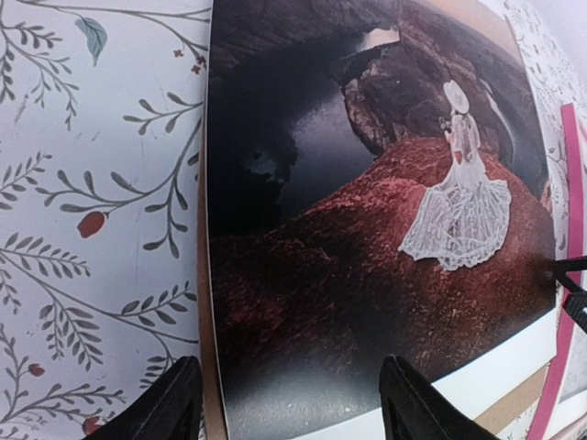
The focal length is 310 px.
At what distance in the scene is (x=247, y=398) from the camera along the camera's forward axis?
0.347ft

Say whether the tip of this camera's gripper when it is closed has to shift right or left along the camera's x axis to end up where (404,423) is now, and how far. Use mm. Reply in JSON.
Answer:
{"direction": "right", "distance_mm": 33}

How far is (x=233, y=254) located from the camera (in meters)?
0.11

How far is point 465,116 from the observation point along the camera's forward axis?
0.564 ft

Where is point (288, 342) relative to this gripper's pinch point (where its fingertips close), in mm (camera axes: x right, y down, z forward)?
(-1, -3, 20)

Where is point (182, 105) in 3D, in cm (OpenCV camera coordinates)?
(-4.1, -4.2, 11.0)

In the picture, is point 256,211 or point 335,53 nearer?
point 256,211

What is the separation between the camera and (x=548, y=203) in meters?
0.22

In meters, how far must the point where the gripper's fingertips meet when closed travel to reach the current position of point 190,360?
0.03

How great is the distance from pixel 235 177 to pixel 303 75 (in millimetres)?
56

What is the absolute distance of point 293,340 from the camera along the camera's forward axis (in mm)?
114

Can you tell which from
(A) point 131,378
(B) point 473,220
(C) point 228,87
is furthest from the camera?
(B) point 473,220

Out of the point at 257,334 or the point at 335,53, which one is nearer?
the point at 257,334

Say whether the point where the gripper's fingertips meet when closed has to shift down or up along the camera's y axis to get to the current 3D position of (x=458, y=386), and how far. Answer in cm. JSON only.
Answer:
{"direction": "down", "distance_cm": 5.1}

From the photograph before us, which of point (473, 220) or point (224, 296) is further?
point (473, 220)

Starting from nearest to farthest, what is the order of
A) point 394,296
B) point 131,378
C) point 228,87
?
point 131,378 → point 228,87 → point 394,296

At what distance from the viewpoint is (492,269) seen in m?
0.17

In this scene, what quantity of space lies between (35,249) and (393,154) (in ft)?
0.51

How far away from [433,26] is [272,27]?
0.13 m

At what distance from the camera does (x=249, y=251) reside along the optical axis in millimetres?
112

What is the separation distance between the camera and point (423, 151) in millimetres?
151

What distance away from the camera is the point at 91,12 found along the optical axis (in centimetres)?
9.5

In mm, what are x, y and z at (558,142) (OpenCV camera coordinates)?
(303, -83, 258)

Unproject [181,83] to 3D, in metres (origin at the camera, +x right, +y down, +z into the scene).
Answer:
(-0.043, -0.052, 0.110)

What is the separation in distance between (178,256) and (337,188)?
0.224ft

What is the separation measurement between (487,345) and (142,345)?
0.643 feet

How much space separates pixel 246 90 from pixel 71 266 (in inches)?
3.66
